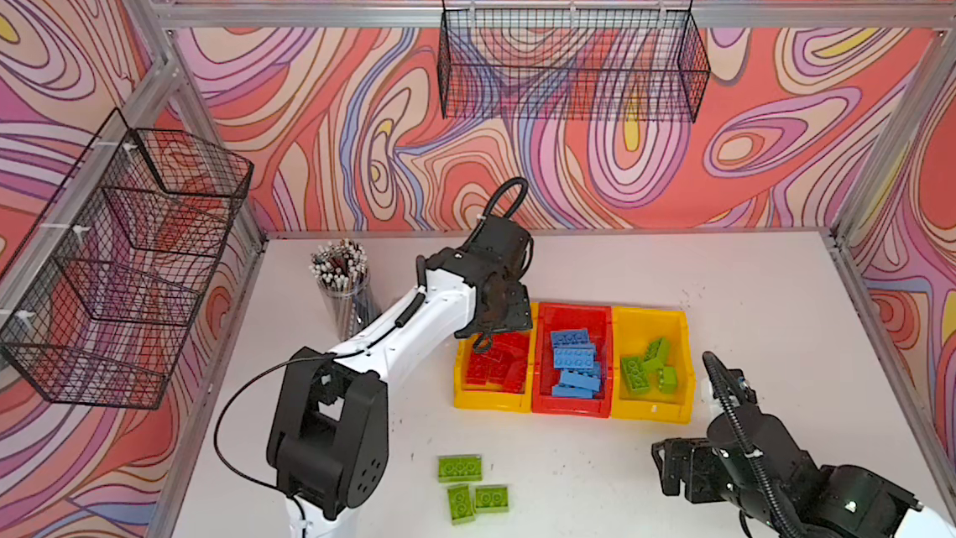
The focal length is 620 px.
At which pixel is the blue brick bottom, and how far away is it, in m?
(577, 382), 0.975 m
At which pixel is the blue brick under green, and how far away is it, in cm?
(582, 362), 99.8 cm
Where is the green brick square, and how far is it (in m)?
(486, 498), 0.873 m
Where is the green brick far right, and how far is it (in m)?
(636, 369), 1.013 m
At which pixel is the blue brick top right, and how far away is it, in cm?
(573, 339), 105.0 cm
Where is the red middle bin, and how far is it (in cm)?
(552, 316), 106.5 cm
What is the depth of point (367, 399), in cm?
51.6
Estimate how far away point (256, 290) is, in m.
1.16
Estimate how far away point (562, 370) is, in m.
0.98
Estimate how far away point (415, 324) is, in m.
0.60
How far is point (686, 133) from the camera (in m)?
1.13
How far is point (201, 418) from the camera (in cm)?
103.7
